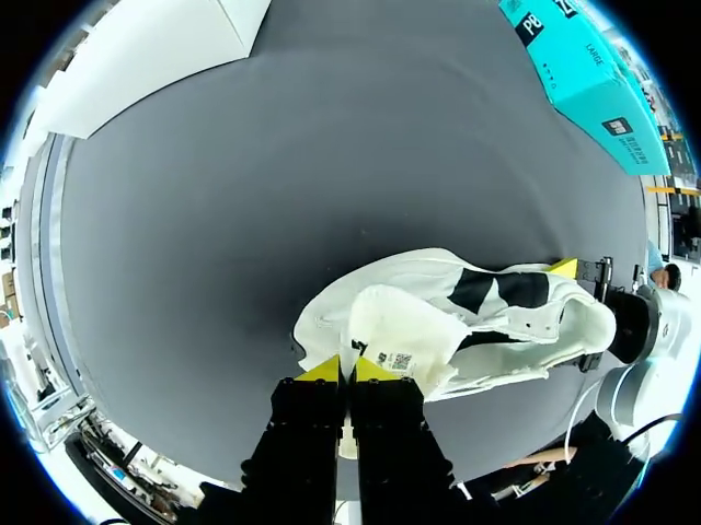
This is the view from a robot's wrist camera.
Query: Estimate the distance between the camera and the spot at [329, 130]. Tell me briefly.
Result: I'd estimate 175 mm.
Query: Estimate the distance that separates the spot at [329, 130] and the spot at [401, 200]. Tell me briefly.
Result: I get 88 mm.
Query: Between the spot at [414, 276] and the spot at [294, 253], which is at greater depth? Tell me briefly.
Result: The spot at [294, 253] is the farther one.
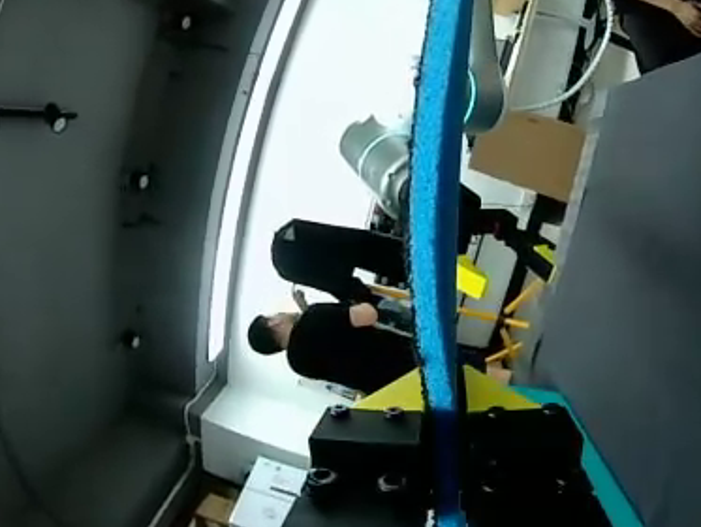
Query: Estimate the distance between the camera and the spot at [294, 445]. Tell me briefly.
Result: I'd estimate 3377 mm.
Query: Estimate the distance that separates the spot at [292, 471] and the spot at [294, 445]. Tell me briefly.
Result: I get 254 mm.
Query: Between the spot at [525, 36] and the spot at [292, 471], which is at greater depth? Tell me briefly.
Result: The spot at [292, 471] is the farther one.
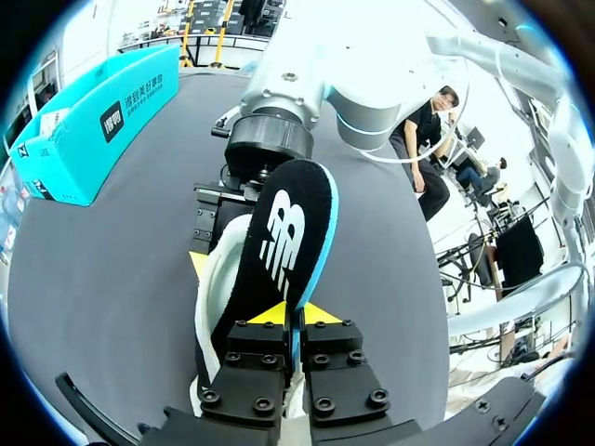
Query: Estimate the distance between the camera and the spot at [177, 154]. Tell me briefly.
Result: I'd estimate 279 mm.
Query: Estimate the distance that separates the spot at [417, 217] and the spot at [153, 207]. Tell me briefly.
Result: I get 525 mm.
Query: Between the spot at [350, 346] and the spot at [153, 207], which is at greater depth? Tell me briefly.
Result: The spot at [153, 207] is the farther one.
